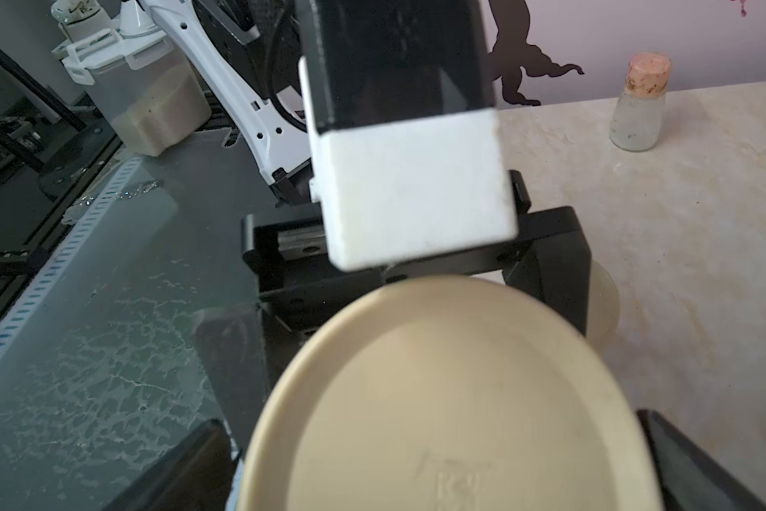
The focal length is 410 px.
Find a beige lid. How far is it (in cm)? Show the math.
Pixel: (447, 457)
Opposite edges: (255, 431), (641, 431)
Span in pixels = 641 - 255 = 386 px
True span ≈ 7.8 cm
Distance = focal length * true span / span in pixels = 410 * 7.8 / 386 = 8.3 cm
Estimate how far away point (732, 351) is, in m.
0.391
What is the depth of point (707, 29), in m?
0.628
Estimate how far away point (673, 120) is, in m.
0.605
